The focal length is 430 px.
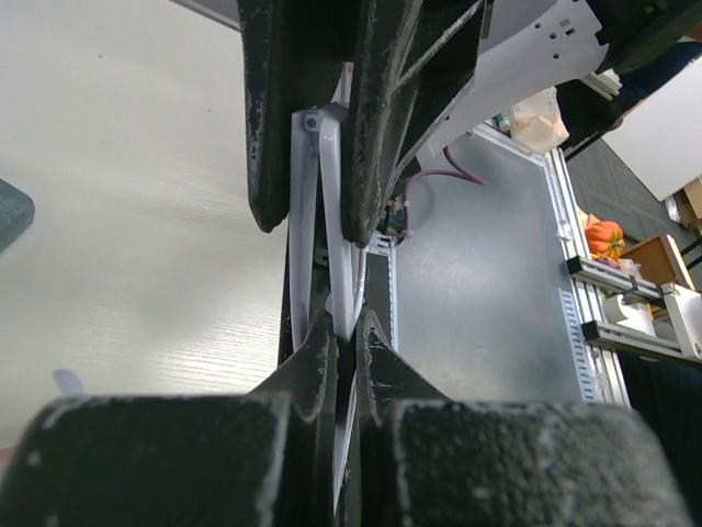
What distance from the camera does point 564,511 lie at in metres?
0.029

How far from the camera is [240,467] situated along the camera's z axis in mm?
31

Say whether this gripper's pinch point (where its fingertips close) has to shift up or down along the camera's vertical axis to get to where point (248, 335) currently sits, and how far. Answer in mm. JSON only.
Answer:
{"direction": "down", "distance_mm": 50}

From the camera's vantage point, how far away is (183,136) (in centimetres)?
47.5

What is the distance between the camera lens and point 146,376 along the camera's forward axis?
36.2 centimetres

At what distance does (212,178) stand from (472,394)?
1.321ft

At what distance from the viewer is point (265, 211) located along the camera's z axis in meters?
0.105

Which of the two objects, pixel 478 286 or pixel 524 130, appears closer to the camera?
pixel 478 286

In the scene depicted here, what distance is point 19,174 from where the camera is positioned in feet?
1.228

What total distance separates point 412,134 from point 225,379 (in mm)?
333

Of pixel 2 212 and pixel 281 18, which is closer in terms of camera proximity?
pixel 281 18

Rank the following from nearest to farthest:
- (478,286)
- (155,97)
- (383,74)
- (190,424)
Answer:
(190,424) < (383,74) < (155,97) < (478,286)

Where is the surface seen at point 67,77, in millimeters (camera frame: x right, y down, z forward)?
(-293, -193, 433)

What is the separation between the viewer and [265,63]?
9.7 centimetres

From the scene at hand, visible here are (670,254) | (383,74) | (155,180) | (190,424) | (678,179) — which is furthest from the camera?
(678,179)

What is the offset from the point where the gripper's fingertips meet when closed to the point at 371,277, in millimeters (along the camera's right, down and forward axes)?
(22, -5, 375)

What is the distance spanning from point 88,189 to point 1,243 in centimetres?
9.0

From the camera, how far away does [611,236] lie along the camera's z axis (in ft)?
6.979

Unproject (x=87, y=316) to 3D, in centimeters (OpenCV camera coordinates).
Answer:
(-22.5, 4.2, 35.7)

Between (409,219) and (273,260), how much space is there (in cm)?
22.1

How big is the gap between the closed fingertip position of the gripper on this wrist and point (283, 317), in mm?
307

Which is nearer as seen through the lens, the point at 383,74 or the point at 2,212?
the point at 383,74

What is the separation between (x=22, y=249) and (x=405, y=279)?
0.397 meters

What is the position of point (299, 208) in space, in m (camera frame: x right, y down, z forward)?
(-0.014, -0.015, 0.109)

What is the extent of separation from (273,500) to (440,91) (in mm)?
127

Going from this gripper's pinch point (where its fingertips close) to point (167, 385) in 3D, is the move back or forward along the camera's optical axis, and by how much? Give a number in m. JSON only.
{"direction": "forward", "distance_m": 0.218}

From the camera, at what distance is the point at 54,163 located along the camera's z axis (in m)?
0.393
